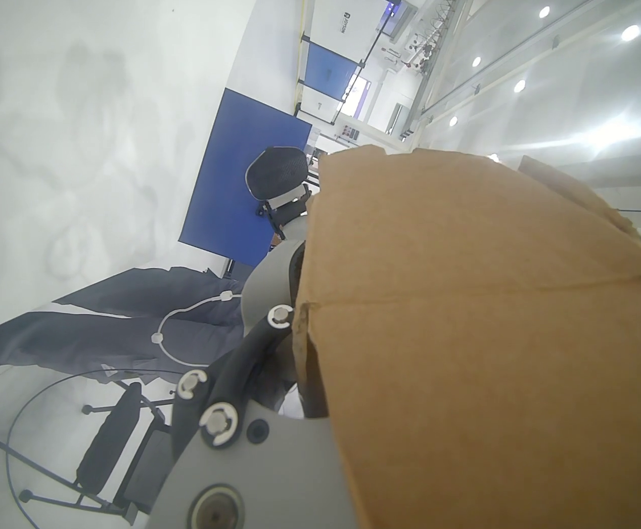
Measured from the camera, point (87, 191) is 0.23m away.
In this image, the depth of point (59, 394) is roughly 1.13m.
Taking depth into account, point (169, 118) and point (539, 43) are 5.91m apart.
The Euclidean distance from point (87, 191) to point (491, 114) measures 6.52m.
